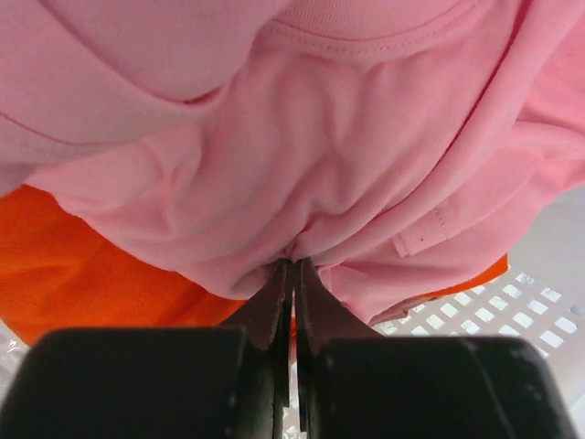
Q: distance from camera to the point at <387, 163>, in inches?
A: The camera is separated from the point at <387, 163> by 5 in.
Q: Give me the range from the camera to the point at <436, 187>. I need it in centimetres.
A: The camera sees the point at <436, 187> at a depth of 13 cm.
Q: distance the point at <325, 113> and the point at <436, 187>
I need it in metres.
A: The actual distance between the point at <325, 113> and the point at <436, 187> is close to 0.05 m.
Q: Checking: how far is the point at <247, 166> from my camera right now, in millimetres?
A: The distance between the lens and the point at <247, 166> is 111 mm.
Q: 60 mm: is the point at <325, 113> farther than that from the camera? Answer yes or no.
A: Yes.
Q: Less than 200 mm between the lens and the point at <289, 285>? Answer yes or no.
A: Yes.
